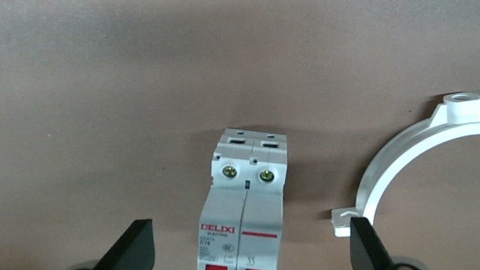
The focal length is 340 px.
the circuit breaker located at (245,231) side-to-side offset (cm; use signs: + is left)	0.2
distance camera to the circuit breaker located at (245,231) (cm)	14.7
